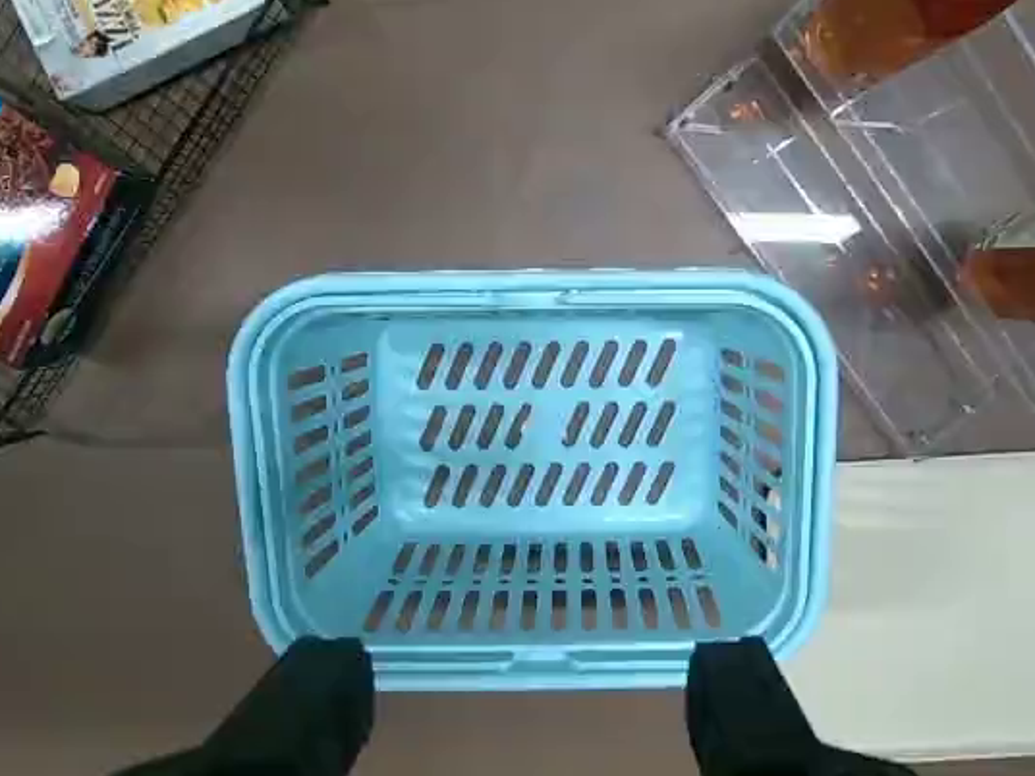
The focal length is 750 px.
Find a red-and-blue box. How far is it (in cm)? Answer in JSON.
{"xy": [24, 221], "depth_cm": 48.8}
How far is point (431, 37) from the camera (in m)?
0.525
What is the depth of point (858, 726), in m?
0.626
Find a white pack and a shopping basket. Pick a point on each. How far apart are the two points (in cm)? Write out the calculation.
White pack: at (130, 18), depth ≈ 47.6 cm
Shopping basket: at (535, 452), depth ≈ 58.0 cm
Gap across the image ≈ 38.1 cm
Depth gap = 58.0 - 47.6 = 10.4 cm
Distance = sqrt(gap across the image^2 + depth gap^2) = sqrt(38.1^2 + 10.4^2) = 39.5 cm
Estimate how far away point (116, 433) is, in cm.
57.9
